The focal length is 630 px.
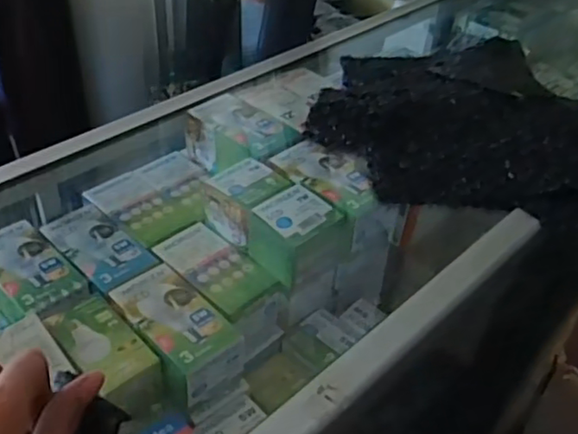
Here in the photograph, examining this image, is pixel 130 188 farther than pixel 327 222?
Yes

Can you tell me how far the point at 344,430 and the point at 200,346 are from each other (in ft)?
1.526

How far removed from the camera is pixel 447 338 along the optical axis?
0.815 meters

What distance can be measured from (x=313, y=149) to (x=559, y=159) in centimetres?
23.8

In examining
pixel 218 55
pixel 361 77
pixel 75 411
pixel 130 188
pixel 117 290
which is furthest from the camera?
pixel 218 55

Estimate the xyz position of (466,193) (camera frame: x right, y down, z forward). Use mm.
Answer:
(164, -22, 585)

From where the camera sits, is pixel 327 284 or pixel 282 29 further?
pixel 282 29

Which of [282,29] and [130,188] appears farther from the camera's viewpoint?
[282,29]

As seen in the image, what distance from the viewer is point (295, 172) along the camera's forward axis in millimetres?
619

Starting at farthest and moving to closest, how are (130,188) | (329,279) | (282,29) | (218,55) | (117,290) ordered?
1. (218,55)
2. (282,29)
3. (130,188)
4. (329,279)
5. (117,290)

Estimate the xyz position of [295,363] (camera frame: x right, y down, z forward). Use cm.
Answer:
(0.6, 14.0, 60.2)

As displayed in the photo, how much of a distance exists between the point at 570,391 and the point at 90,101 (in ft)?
4.169

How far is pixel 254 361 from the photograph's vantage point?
0.616 m

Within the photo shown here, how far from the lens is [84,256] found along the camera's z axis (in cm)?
59.5

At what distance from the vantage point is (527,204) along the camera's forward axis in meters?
0.581

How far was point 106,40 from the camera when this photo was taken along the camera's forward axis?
1.459 metres

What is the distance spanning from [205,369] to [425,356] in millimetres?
419

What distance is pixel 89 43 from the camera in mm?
1441

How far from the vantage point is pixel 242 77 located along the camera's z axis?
776 millimetres

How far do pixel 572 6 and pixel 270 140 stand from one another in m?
0.818

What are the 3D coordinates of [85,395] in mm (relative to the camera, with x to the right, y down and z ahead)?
(-90, 79, 276)

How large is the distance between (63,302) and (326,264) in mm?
240

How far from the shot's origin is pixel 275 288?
588 millimetres
